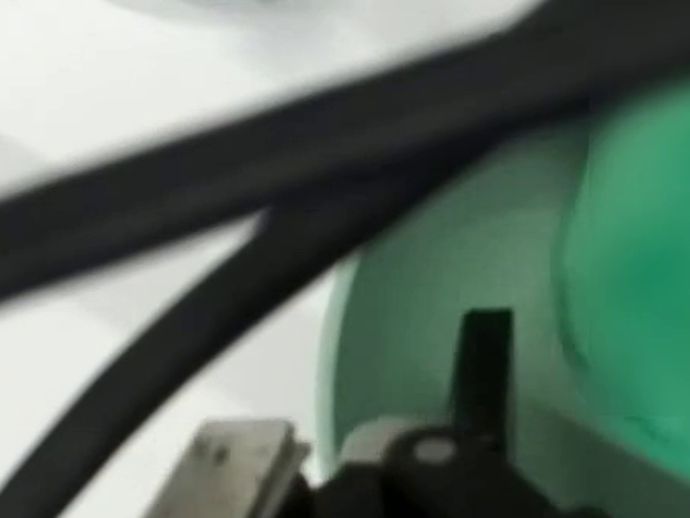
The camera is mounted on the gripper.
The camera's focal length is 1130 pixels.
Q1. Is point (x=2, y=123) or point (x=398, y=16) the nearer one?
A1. point (x=398, y=16)

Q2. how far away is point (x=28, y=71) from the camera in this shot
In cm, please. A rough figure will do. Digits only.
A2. 28

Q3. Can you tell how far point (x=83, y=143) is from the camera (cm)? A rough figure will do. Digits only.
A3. 28

